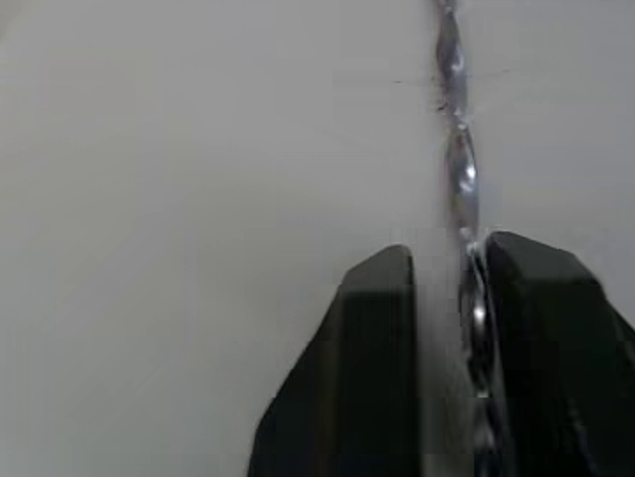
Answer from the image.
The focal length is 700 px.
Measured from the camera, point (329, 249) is 111 mm away.
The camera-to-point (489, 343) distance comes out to 94 mm.
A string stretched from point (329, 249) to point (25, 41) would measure 97 mm.
